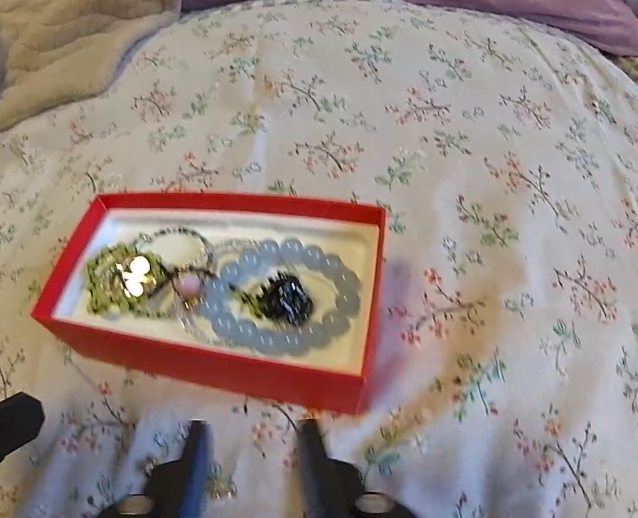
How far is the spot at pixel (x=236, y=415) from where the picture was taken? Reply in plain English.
In camera coordinates, the spot at pixel (x=236, y=415) has a depth of 0.188 m.
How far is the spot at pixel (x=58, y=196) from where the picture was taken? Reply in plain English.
In camera coordinates, the spot at pixel (x=58, y=196) has a depth of 0.315 m.
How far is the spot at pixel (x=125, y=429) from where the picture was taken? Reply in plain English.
In camera coordinates, the spot at pixel (x=125, y=429) has a depth of 0.182 m.
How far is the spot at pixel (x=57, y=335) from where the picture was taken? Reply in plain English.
In camera coordinates, the spot at pixel (x=57, y=335) has a depth of 0.182 m.
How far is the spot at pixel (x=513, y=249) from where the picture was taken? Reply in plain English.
In camera coordinates, the spot at pixel (x=513, y=249) has a depth of 0.237 m.
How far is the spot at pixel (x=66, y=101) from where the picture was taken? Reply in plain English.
In camera coordinates, the spot at pixel (x=66, y=101) has a depth of 0.396 m.
